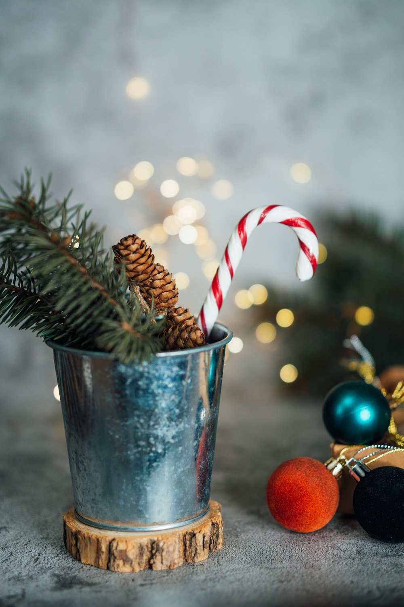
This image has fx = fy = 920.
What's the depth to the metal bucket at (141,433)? Its depth is about 18.3 inches.
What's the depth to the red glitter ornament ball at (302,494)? Its depth is about 19.8 inches.
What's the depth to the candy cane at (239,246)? Its depth is about 19.8 inches.
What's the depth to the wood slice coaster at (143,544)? Its depth is about 18.7 inches.
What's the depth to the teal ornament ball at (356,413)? Its depth is about 21.5 inches.
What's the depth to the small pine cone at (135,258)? Its depth is about 18.8 inches.
